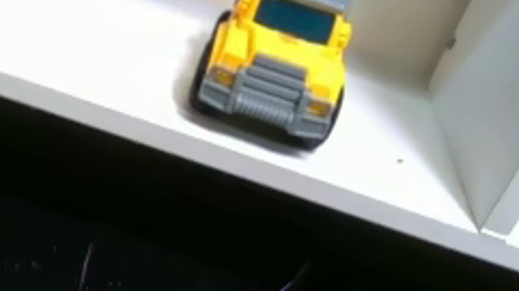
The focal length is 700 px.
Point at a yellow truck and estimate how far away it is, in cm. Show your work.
Position in the image: (272, 74)
Edges: (221, 17), (341, 58)
Apparent span = sqrt((341 - 221)^2 + (58 - 17)^2) = 127 px
Actual span: about 5.4 cm
Distance = focal length * actual span / apparent span = 700 * 5.4 / 127 = 29.8 cm
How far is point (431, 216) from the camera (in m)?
0.301
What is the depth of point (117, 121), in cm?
30.5
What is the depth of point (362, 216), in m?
0.306
